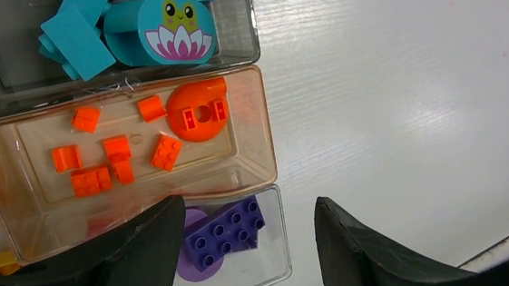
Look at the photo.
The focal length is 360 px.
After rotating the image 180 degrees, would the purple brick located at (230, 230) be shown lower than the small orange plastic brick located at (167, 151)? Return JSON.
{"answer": "no"}
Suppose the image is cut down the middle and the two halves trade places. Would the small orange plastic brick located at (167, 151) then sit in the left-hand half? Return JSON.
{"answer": "no"}
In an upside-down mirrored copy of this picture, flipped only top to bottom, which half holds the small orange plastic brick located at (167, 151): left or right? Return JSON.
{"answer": "left"}
